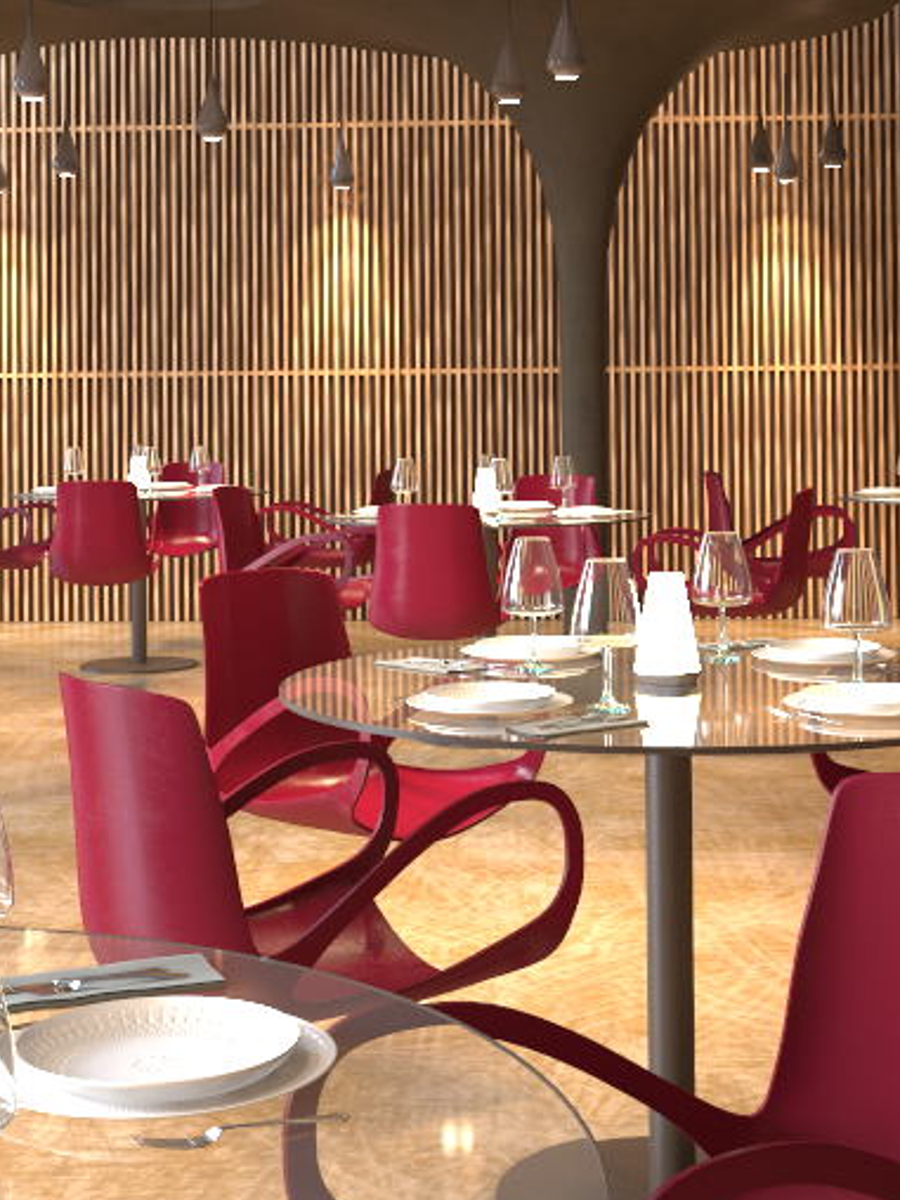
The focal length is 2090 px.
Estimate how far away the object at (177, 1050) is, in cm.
193.8
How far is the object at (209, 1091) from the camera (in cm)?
193.7
